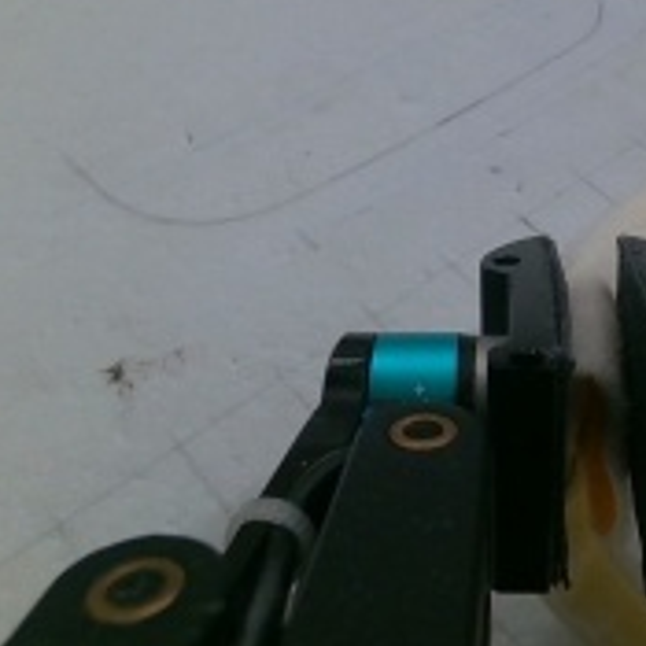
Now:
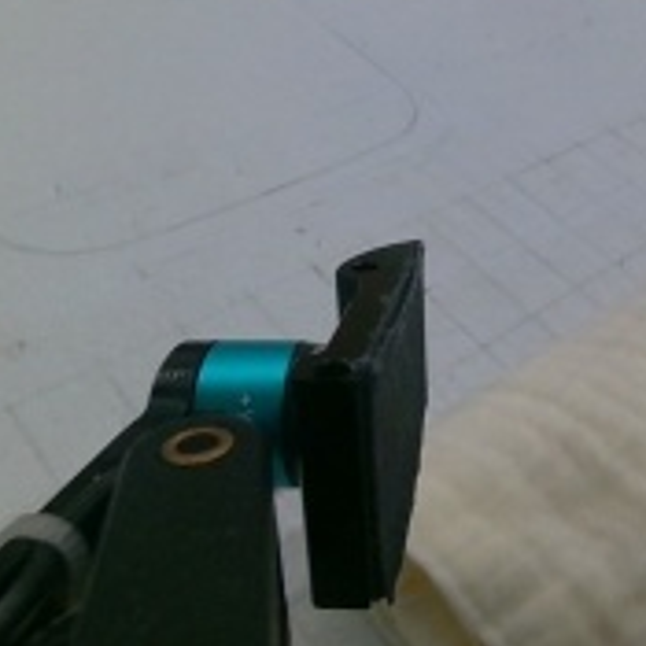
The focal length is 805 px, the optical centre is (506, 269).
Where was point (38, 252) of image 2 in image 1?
[180, 224]
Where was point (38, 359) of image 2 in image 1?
[204, 373]
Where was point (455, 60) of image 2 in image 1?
out of view
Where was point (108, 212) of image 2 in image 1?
[256, 162]
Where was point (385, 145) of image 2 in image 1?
[573, 49]
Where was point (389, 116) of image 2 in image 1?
[569, 10]
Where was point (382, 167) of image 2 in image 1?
[575, 78]
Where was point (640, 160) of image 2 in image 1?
out of view
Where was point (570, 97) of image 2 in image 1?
out of view
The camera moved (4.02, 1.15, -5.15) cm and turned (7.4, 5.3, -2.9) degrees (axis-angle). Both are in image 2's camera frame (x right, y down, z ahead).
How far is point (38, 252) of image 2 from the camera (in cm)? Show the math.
Same point in image 1: (180, 224)
Lens distortion: small
Corrected for the turn = (180, 224) rotated by (-7.4, -5.3, 2.9) degrees = (90, 309)
Disparity in y = 309 - 252 = 57 px
Pixels from centre = 309 - 269 = 40 px
Depth = (focal length * move down - pixels from centre * move ahead) / disparity = (805 * 1.15 - 40 * (-5.15)) / 57 = (925.75 - (-206)) / 57 = 1131.75 / 57 = 19.9 cm
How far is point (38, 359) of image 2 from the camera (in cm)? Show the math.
Same point in image 1: (204, 373)
Lens distortion: small
Corrected for the turn = (204, 373) rotated by (-7.4, -5.3, 2.9) degrees = (99, 469)
Disparity in y = 469 - 359 = 110 px
Pixels from centre = 469 - 269 = 200 px
Depth = (focal length * move down - pixels from centre * move ahead) / disparity = (805 * 1.15 - 200 * (-5.15)) / 110 = (925.75 - (-1030)) / 110 = 1955.75 / 110 = 17.8 cm
